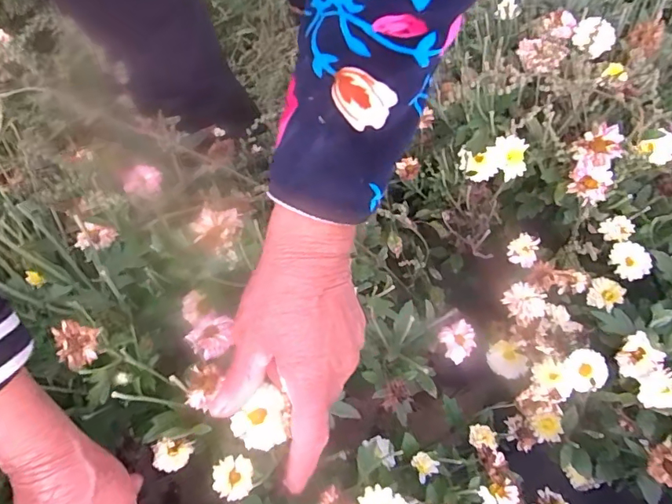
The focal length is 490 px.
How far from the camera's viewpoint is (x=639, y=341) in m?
0.362

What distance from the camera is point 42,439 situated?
27.8cm

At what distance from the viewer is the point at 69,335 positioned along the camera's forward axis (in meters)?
0.291

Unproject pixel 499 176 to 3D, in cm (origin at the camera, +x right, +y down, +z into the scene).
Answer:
(18.2, -8.4, 54.2)

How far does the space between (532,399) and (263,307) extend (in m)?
0.286

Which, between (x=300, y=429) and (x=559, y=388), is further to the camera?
(x=559, y=388)

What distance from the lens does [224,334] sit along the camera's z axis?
34.1 cm

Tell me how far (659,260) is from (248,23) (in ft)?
2.565

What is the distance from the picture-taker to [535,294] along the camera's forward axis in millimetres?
428

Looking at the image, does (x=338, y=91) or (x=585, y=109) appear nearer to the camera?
(x=338, y=91)

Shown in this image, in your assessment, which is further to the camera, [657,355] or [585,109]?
[585,109]

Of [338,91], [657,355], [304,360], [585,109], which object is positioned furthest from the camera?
[585,109]

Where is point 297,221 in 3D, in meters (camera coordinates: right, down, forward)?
(-0.021, -0.016, 0.264)

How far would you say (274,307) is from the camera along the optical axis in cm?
26.6

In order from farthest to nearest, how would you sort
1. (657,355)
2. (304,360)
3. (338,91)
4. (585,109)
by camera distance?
(585,109) > (657,355) > (304,360) > (338,91)

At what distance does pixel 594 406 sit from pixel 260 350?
0.343m

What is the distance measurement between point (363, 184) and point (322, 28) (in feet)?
0.256

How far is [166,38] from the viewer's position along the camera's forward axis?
0.432 meters

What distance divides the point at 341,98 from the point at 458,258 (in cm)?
39.5

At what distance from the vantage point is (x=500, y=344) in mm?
490

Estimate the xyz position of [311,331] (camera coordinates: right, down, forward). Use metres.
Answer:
(-0.013, 0.043, 0.264)

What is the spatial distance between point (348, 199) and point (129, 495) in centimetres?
23.6

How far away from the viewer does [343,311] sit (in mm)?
282
